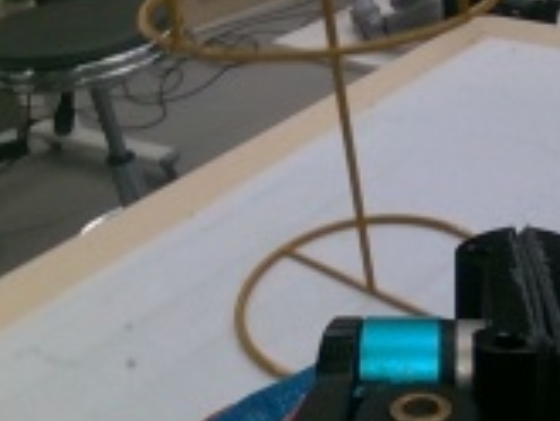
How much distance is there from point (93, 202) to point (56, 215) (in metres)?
0.090

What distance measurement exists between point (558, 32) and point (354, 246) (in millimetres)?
469

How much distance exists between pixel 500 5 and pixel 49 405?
7.087ft

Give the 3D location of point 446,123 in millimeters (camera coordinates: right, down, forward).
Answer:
(137, -72, 601)

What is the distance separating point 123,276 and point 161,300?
0.042 meters

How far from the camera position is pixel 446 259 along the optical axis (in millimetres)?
446

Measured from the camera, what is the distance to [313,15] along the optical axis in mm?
2956

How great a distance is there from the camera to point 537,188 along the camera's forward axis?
19.47 inches

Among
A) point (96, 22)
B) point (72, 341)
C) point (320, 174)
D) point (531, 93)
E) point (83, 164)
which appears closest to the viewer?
point (72, 341)

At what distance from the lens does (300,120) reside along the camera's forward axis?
2.233 feet

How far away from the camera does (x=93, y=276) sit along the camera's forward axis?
50.2 centimetres

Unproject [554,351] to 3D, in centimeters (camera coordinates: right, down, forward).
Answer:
(3.2, 1.7, 8.2)

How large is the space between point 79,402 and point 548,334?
356mm

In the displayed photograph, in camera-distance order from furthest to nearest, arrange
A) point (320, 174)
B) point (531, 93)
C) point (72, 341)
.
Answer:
1. point (531, 93)
2. point (320, 174)
3. point (72, 341)

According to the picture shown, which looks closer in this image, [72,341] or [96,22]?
[72,341]

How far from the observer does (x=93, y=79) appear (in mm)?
1163

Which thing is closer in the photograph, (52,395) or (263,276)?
(52,395)

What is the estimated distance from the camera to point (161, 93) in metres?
2.490

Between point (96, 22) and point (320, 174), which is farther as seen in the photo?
point (96, 22)

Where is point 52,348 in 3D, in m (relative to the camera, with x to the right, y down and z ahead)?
(-0.124, 0.078, 0.448)

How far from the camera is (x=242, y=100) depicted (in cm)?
235.8

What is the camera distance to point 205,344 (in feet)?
1.392

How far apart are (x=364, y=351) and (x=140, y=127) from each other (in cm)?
224.9
